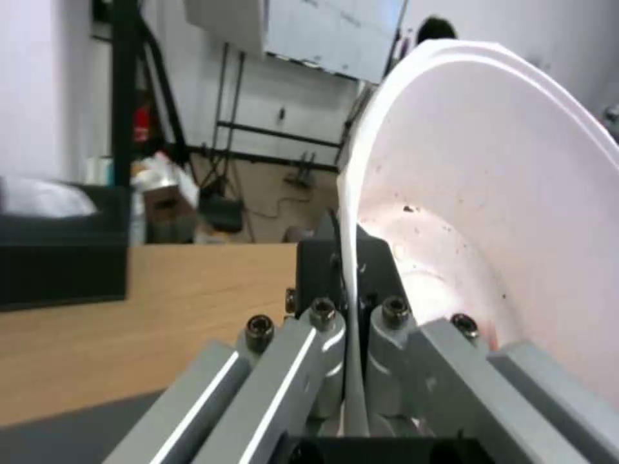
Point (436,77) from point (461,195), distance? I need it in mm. 74 mm
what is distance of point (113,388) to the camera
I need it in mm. 417 mm
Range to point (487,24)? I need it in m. 3.711 m
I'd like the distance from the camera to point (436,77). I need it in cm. 17.4 cm
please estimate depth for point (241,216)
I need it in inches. 88.0 in
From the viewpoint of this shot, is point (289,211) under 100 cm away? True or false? False
